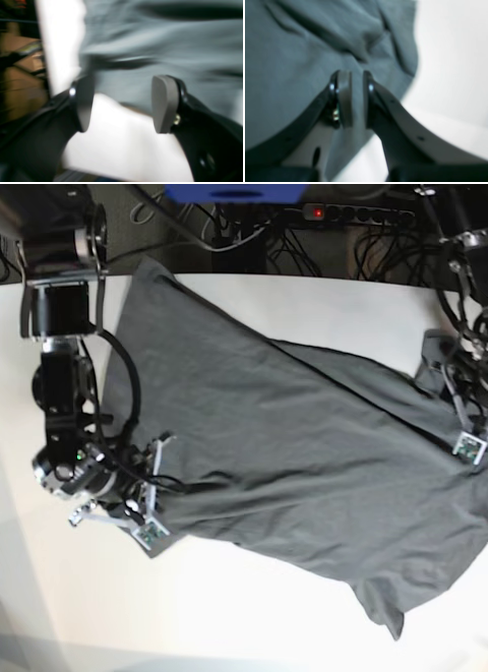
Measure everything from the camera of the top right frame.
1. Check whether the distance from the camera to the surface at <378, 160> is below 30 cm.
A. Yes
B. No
A. Yes
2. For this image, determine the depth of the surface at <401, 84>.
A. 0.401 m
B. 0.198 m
B. 0.198 m
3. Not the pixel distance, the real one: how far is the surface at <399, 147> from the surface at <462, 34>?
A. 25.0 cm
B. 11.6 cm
A. 25.0 cm
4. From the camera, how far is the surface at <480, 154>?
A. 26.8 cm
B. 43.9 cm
A. 26.8 cm
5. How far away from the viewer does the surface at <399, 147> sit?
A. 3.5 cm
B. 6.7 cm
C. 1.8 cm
B. 6.7 cm
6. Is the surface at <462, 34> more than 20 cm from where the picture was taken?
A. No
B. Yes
B. Yes
